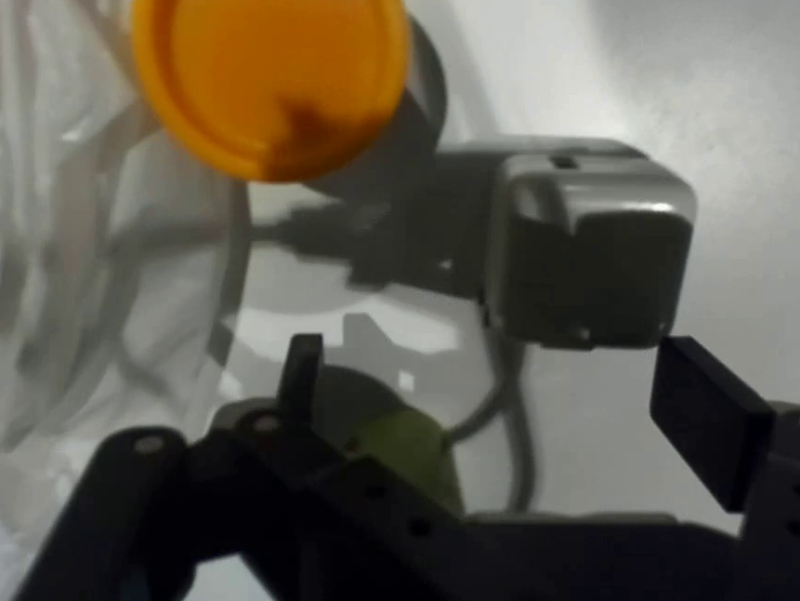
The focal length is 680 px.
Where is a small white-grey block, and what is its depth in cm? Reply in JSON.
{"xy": [589, 248], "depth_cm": 14.5}
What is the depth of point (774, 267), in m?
0.193
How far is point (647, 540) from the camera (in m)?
0.092
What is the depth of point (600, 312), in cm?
15.0
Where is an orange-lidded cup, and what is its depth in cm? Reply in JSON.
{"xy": [273, 53], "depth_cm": 12.4}
